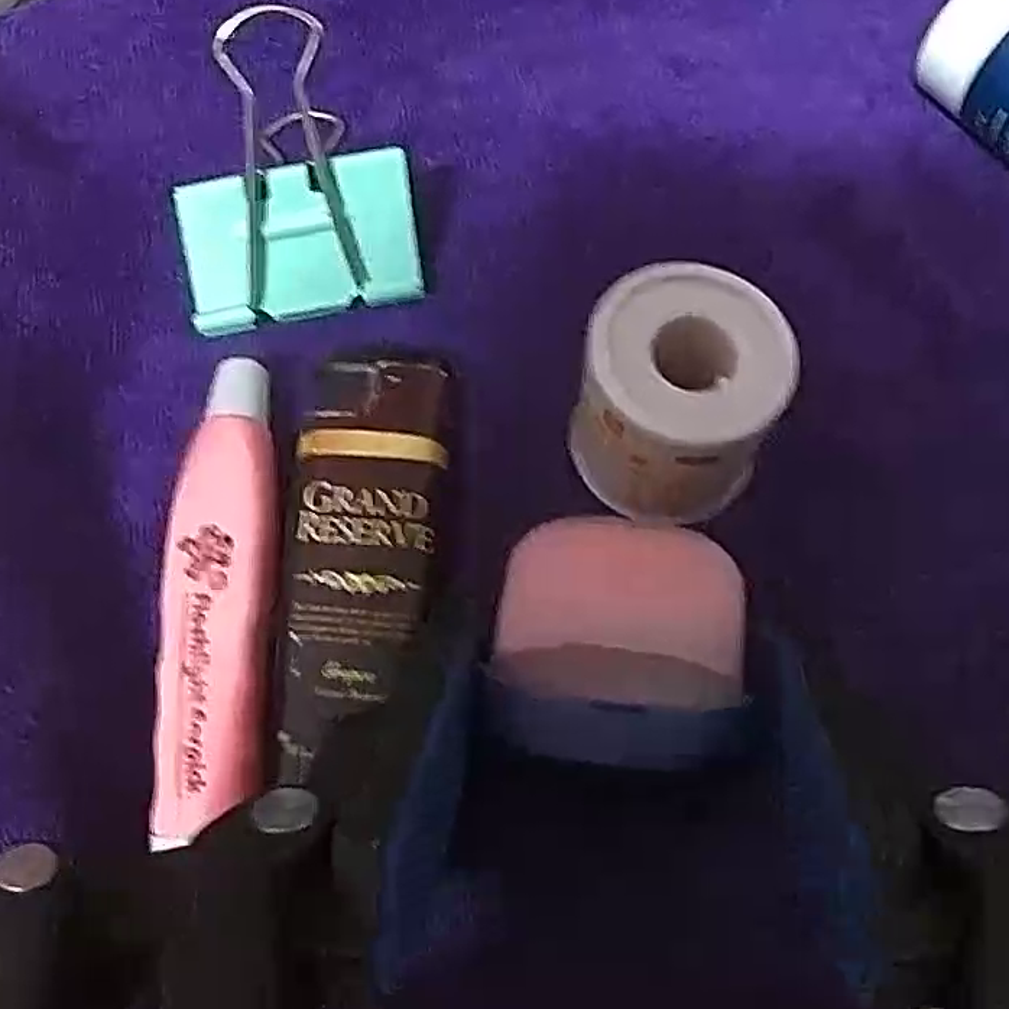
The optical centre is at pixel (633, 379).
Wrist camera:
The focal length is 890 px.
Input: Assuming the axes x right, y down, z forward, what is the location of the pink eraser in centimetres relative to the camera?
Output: (-0.1, 2.5, 11.4)
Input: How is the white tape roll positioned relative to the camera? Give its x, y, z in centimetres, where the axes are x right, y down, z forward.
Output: (0.9, -0.8, 12.5)
